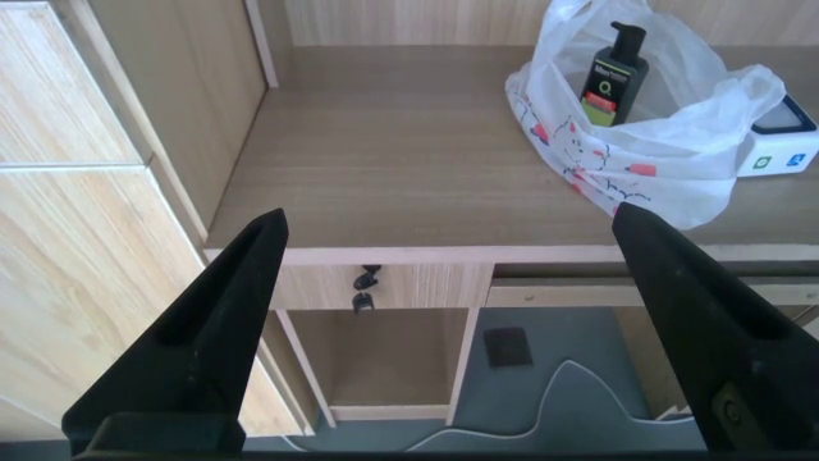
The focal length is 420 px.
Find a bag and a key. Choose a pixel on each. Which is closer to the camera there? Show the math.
Bag: pixel (666, 153), depth ≈ 40.0 cm
Key: pixel (366, 283), depth ≈ 49.0 cm
Comparison: 40.0 < 49.0
Closer to the camera: bag
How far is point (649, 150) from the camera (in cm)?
40.5
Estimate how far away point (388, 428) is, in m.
1.016
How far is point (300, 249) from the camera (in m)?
0.446
